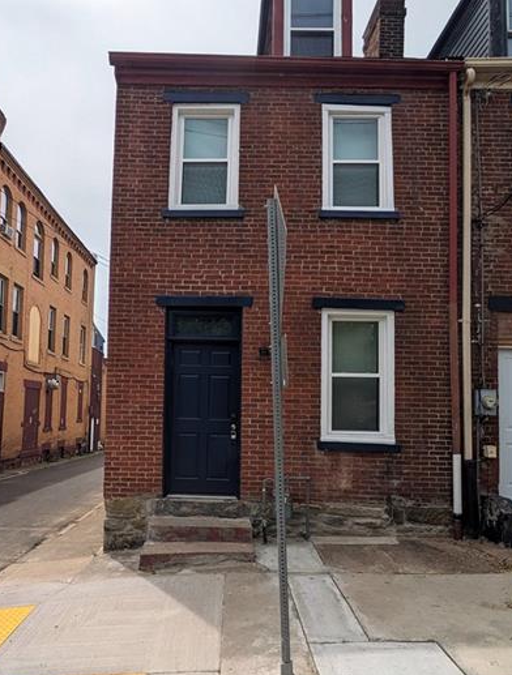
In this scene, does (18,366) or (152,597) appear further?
(18,366)

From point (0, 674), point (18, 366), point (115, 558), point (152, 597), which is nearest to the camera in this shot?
point (0, 674)

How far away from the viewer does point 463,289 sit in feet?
28.1

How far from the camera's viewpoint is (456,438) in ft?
27.7

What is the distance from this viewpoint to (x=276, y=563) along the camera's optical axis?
7.27 meters

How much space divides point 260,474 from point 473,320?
10.9 ft

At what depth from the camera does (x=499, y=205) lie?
8776 millimetres

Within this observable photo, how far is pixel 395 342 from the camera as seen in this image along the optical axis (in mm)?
8547

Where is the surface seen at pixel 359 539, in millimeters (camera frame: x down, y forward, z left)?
(2371, 8133, -1224)

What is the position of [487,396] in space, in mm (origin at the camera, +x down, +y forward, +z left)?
(720, 8426, -2875)

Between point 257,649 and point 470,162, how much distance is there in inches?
257

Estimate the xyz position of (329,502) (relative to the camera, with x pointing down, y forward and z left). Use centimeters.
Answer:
(199, 836, -90)

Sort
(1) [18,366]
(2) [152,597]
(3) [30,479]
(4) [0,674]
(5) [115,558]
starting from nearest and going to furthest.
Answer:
(4) [0,674]
(2) [152,597]
(5) [115,558]
(3) [30,479]
(1) [18,366]

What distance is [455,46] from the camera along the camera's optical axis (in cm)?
1160

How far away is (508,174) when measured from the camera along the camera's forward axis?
8815 mm

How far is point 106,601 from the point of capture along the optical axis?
20.5ft

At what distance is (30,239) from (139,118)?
17309 millimetres

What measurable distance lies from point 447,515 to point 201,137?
5.76m

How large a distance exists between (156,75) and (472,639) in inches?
288

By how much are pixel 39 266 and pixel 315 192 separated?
64.0ft

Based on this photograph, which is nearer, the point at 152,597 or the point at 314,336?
the point at 152,597

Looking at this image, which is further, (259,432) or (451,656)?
(259,432)

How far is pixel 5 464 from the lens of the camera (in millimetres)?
22465
